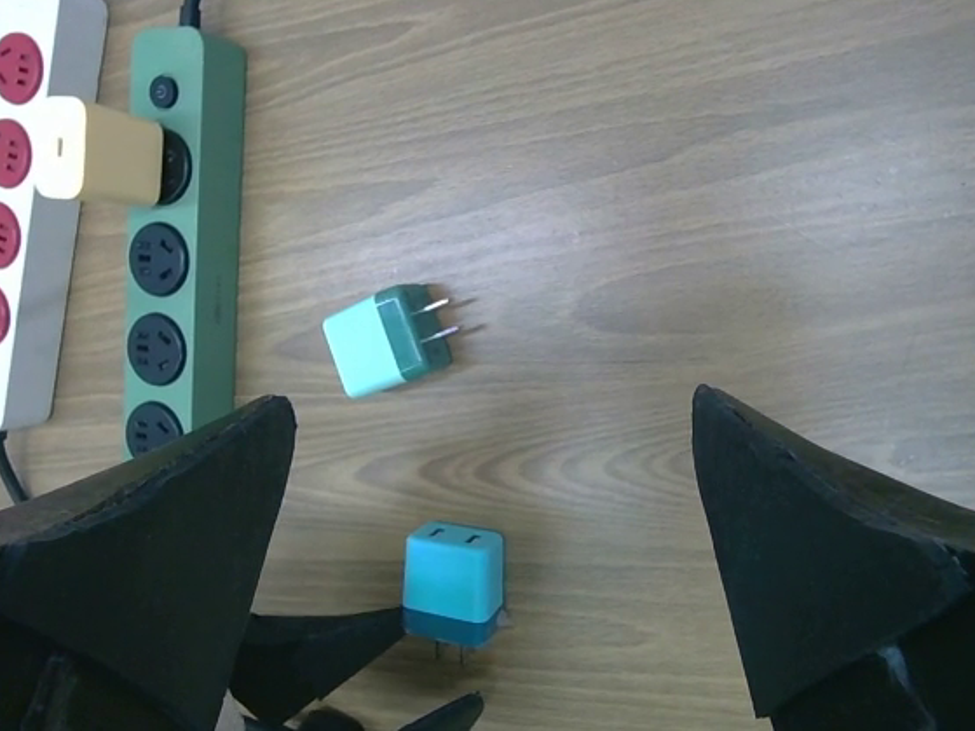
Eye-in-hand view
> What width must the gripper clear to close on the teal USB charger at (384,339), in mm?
It measures about 49 mm.
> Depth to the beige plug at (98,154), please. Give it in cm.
28.9 cm or so.
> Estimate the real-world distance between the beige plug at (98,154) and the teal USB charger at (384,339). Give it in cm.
Looks like 14.4 cm.
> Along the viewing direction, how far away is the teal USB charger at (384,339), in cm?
Roughly 29.9 cm.
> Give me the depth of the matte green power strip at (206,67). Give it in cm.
Looks like 32.1 cm.
